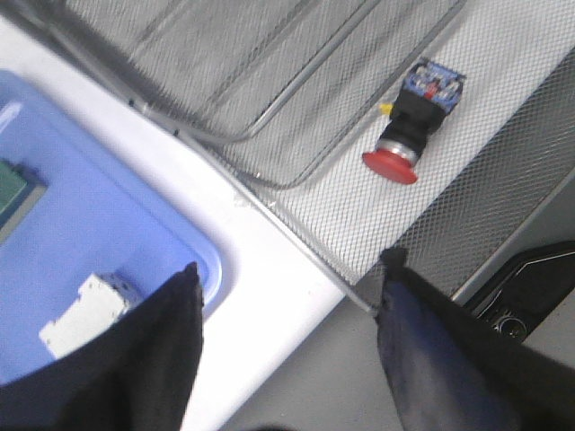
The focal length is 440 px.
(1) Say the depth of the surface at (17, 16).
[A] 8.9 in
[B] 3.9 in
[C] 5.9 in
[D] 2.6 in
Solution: [A]
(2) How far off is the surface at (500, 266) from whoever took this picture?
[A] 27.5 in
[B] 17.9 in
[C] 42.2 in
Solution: [C]
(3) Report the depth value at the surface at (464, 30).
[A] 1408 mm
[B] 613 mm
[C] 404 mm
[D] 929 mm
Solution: [C]
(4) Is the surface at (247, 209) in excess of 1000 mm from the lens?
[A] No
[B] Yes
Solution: [A]
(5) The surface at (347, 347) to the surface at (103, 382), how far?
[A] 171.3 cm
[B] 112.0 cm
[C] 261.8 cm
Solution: [B]
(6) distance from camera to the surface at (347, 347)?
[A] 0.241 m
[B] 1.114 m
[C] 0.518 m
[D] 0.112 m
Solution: [B]
